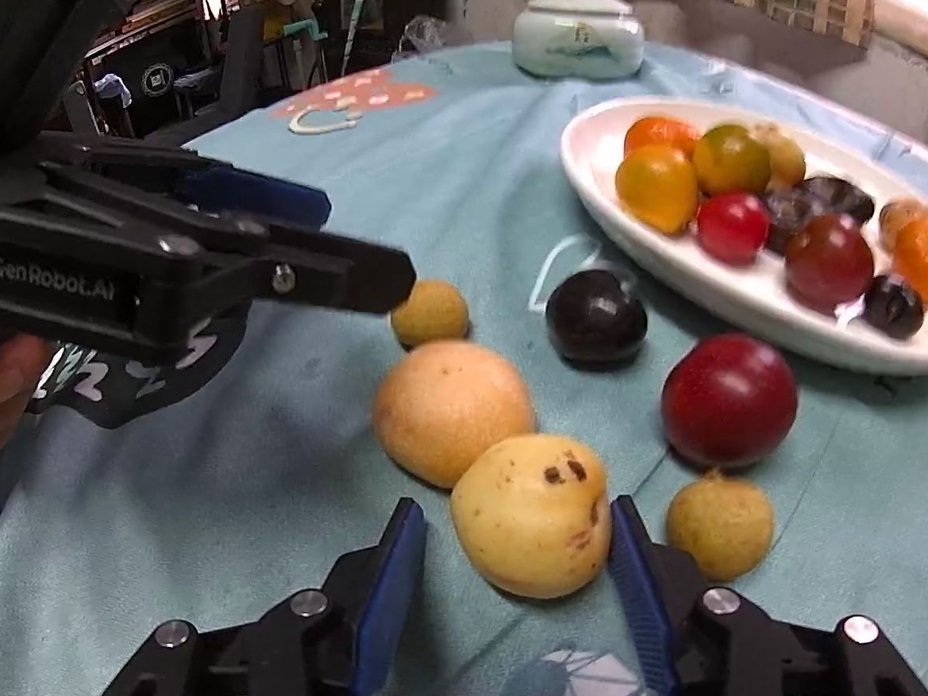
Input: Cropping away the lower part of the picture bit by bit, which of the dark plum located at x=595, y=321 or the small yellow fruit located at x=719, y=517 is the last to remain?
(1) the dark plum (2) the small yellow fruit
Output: 1
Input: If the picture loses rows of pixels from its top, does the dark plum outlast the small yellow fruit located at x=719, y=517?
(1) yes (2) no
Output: 2
